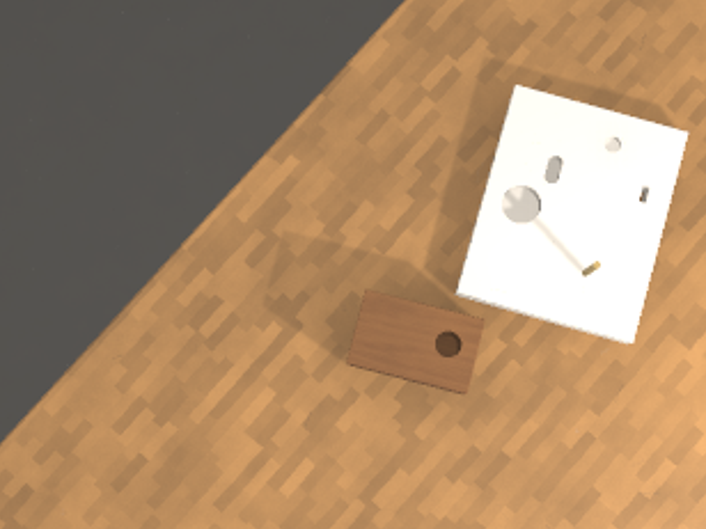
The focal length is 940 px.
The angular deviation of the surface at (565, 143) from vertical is 89°.
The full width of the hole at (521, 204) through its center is 3 cm.
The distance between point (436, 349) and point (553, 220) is 12 cm.
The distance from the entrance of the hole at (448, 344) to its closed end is 3 cm.
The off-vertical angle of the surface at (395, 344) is 90°.
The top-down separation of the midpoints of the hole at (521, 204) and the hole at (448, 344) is 11 cm.
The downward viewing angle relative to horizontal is 81°.
